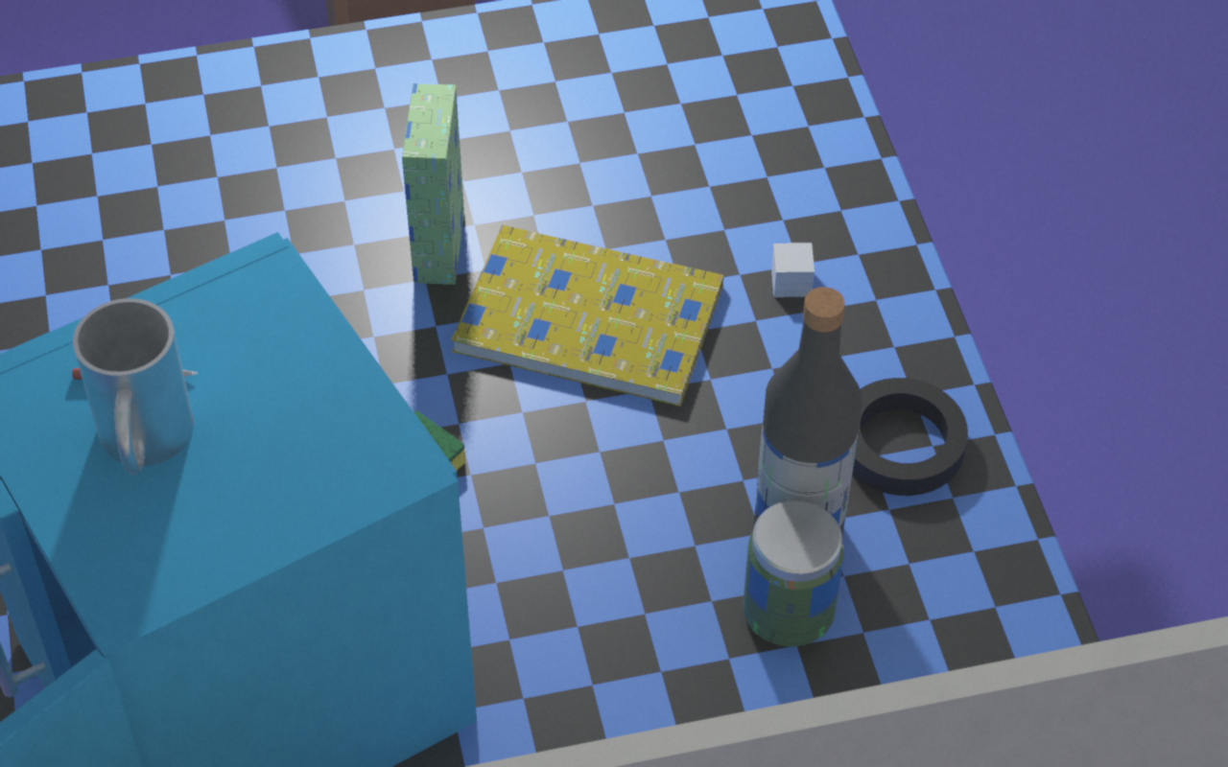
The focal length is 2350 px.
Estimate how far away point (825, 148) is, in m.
2.267
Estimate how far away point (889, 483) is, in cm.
200.1
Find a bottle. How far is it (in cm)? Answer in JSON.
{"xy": [811, 417], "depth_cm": 181.0}
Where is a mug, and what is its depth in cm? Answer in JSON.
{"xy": [139, 398], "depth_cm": 156.6}
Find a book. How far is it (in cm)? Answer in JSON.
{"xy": [589, 314], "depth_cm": 211.2}
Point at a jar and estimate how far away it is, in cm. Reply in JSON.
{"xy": [792, 573], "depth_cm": 183.2}
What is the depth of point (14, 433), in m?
1.640
